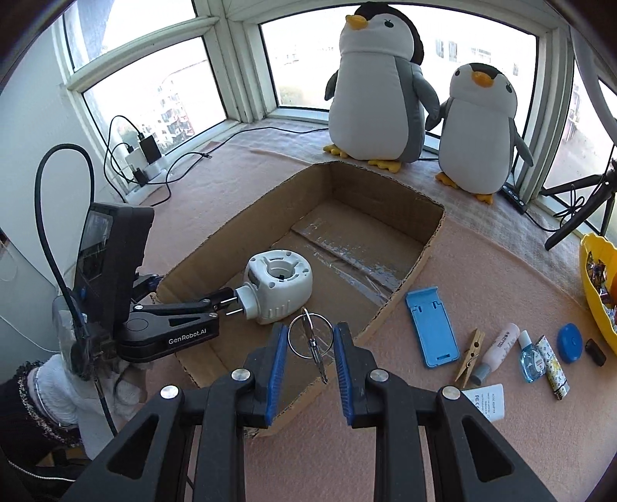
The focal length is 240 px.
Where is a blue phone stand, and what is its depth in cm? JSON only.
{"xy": [433, 326], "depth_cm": 19.9}
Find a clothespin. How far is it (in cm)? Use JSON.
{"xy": [468, 359], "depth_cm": 16.7}
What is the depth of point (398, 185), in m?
0.232
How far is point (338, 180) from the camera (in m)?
0.293
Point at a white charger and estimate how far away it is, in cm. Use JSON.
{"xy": [486, 399], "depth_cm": 13.3}
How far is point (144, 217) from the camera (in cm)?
12.1
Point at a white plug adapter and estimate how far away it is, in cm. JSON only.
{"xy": [279, 290], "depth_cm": 18.7}
